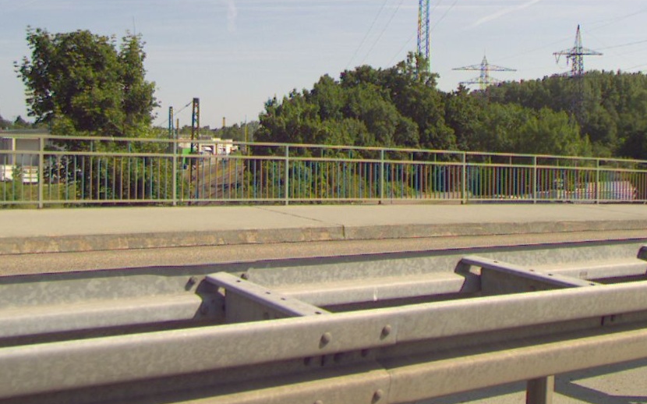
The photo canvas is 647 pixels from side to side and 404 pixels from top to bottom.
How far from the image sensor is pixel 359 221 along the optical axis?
1298 centimetres

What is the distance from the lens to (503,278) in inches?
135

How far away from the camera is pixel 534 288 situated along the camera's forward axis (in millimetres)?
3205

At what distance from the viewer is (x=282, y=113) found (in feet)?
181

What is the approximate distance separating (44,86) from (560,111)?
231 feet

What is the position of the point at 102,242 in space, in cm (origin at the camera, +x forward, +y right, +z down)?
(1034, -305, 54)

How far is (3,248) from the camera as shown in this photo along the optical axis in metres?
9.50

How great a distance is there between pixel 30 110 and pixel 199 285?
38.0ft

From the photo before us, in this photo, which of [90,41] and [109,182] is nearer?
[109,182]

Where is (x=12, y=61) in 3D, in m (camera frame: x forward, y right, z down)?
(18.02, -7.61, -3.30)

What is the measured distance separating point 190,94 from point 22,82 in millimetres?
29030

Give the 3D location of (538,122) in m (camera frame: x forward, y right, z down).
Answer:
(81.35, 21.98, -8.01)

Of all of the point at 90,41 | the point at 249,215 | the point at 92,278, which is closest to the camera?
the point at 92,278

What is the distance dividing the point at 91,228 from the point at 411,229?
5816mm

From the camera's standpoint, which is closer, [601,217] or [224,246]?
[224,246]

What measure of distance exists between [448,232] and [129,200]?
574 centimetres

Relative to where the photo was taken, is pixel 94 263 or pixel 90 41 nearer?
pixel 94 263

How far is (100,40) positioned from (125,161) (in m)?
3.26

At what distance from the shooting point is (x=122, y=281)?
24.8ft

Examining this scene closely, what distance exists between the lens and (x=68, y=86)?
56.6 feet

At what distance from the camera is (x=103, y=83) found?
1738cm

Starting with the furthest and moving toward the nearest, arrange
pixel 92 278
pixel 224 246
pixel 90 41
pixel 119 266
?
pixel 90 41 → pixel 224 246 → pixel 119 266 → pixel 92 278

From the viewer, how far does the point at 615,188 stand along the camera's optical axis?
2215cm
